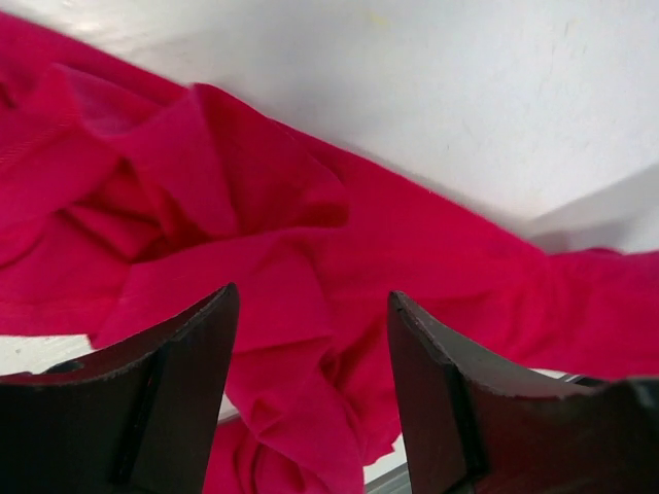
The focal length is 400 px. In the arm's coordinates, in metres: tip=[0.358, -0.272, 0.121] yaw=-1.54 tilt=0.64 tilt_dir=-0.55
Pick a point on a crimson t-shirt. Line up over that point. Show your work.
Crimson t-shirt: at (258, 206)
Where the gripper would land: (271, 246)
Gap right in the picture ≈ -0.001 m
Gap up in the picture ≈ 0.014 m
Picture right, in the arm's axes = (cos(yaw), sin(yaw)) = (cos(-1.54), sin(-1.54)) = (0.031, -1.000)
Picture up, in the arm's axes = (-sin(yaw), cos(yaw)) = (1.000, 0.031)
Move = gap right × picture right + gap up × picture up = -0.001 × (0.031, -1.000) + 0.014 × (1.000, 0.031) = (0.014, 0.001) m
Target = tip + move = (0.358, -0.272) + (0.014, 0.001) = (0.372, -0.271) m
Length of the move = √(0.014² + 0.001²) = 0.014 m
Lined up already (within 0.02 m)? 0.014 < 0.02, so yes
